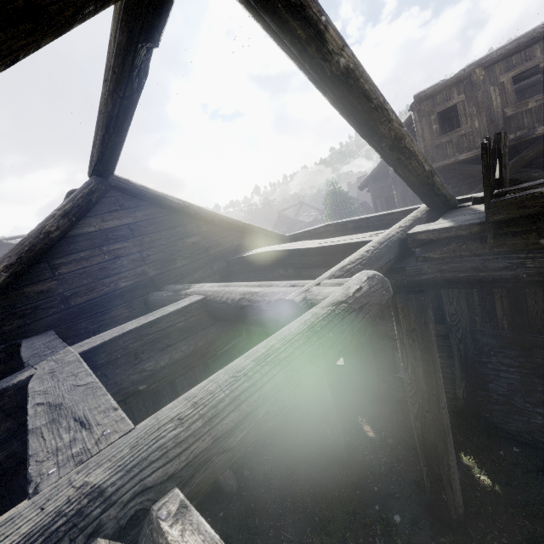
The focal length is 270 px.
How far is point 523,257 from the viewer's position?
2.88 metres

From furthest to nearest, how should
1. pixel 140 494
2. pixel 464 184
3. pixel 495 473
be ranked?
1. pixel 464 184
2. pixel 495 473
3. pixel 140 494

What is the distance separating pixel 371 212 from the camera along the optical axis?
34.4 metres

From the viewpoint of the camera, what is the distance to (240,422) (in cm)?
131

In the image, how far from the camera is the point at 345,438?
7.49m

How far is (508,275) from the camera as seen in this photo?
9.80 feet

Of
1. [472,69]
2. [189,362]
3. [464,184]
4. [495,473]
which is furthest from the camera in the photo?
[464,184]

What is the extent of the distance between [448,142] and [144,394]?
13797 mm

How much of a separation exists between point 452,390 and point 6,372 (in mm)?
9184

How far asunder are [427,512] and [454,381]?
2.87 meters

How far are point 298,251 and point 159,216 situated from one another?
3.31 meters

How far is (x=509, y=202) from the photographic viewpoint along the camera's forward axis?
2.70 metres

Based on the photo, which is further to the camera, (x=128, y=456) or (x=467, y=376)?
(x=467, y=376)

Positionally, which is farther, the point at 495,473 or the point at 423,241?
the point at 495,473

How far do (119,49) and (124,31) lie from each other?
25 cm

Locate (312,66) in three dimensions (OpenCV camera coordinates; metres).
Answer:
(0.39, -1.96, 2.59)

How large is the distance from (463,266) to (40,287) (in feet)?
20.9

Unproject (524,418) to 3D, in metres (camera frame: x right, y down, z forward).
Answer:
(5.57, 3.23, 5.99)

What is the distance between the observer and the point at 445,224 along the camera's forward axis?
3.39 meters

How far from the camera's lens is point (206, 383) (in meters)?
1.39

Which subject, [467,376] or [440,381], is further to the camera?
[467,376]

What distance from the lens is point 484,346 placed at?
600 cm

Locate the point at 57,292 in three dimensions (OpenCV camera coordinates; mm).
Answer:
(-3736, 362, 4734)
